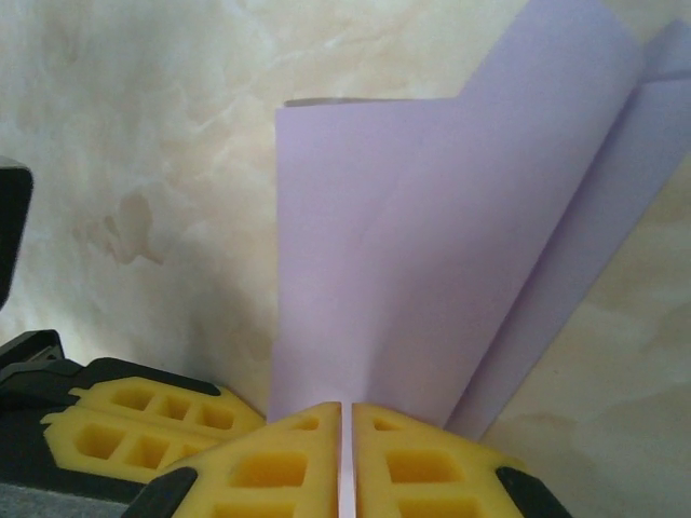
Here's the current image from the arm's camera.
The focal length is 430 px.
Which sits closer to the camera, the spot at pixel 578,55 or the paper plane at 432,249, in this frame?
the spot at pixel 578,55
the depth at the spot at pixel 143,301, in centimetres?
16.6 centimetres
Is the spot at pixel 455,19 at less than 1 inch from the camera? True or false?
false
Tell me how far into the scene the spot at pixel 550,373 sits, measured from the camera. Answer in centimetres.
7.6 centimetres
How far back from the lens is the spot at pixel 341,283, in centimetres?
10.2 centimetres
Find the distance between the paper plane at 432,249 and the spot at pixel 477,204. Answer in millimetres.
13 millimetres
